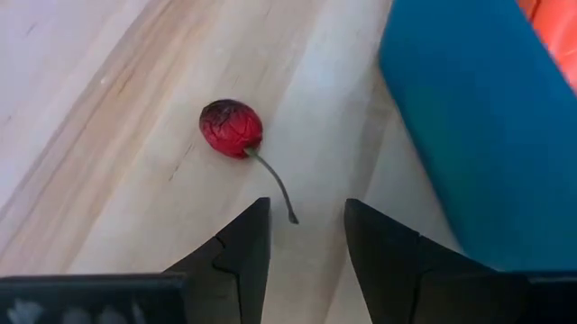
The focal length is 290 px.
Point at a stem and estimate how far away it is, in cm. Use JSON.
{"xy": [249, 151], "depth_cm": 10.9}
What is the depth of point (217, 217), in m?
0.109
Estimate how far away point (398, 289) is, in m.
0.069
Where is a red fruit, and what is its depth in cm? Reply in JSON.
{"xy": [231, 125], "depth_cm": 10.4}
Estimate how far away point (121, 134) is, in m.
0.116
